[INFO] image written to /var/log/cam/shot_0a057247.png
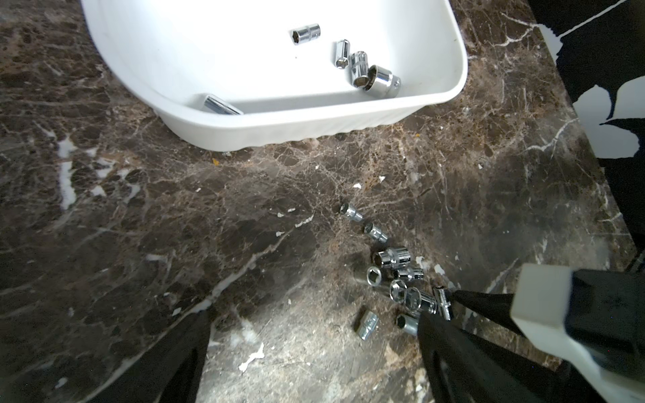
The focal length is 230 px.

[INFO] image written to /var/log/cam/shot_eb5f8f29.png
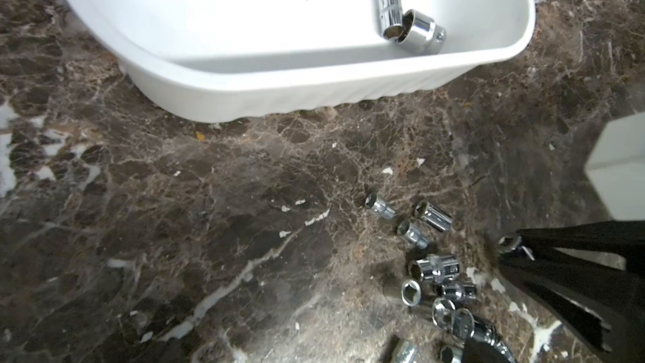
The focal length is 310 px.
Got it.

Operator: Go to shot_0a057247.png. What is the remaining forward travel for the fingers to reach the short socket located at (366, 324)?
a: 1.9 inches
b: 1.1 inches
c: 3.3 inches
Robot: a
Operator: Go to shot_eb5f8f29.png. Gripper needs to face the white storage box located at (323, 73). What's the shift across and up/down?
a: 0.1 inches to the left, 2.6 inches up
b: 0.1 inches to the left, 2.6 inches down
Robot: a
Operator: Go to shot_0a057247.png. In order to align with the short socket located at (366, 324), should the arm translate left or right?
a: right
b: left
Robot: a
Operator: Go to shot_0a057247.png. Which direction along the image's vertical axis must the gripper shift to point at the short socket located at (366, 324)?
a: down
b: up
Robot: a
